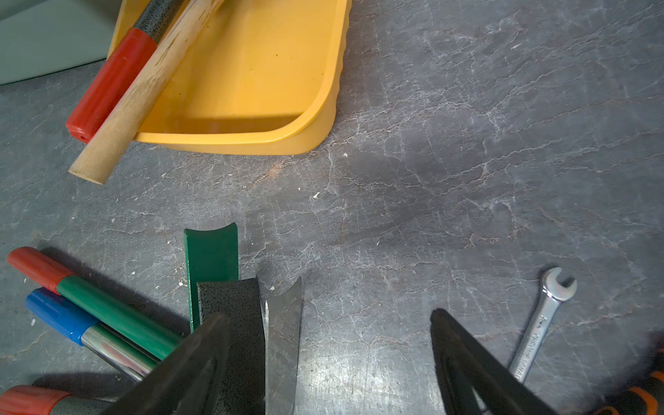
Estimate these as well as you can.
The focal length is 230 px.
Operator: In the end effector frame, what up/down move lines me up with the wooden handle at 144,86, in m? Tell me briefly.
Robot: 0.080 m up in the wrist view.
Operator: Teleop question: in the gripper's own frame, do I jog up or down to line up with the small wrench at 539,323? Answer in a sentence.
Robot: Move the gripper down.
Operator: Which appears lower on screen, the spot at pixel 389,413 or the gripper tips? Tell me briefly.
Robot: In the frame, the spot at pixel 389,413 appears lower than the gripper tips.
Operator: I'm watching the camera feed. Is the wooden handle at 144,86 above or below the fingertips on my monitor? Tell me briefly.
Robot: The wooden handle at 144,86 appears above the fingertips in the image.
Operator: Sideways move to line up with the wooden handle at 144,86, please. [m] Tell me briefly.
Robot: Estimate: 0.165 m left.
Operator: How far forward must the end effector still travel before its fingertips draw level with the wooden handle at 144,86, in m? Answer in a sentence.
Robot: The wooden handle at 144,86 is 0.165 m ahead.
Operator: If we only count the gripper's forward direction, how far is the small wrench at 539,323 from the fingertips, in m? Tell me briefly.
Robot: Close to 0.052 m.
